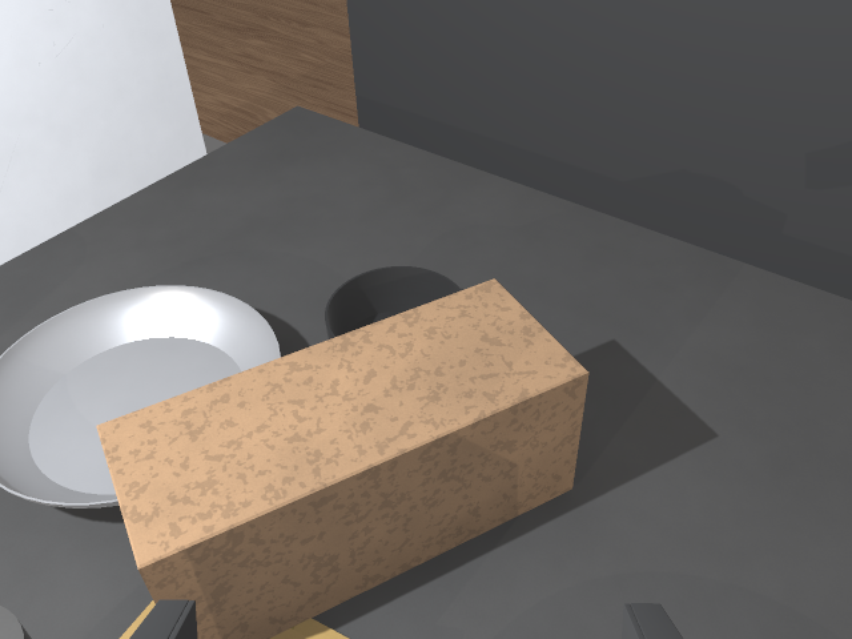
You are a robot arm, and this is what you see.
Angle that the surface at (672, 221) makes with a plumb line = 0 degrees
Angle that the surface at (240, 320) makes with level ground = 49 degrees
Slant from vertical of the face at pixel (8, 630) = 90 degrees
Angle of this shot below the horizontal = 41 degrees
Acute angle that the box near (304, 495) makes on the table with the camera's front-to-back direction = 63 degrees
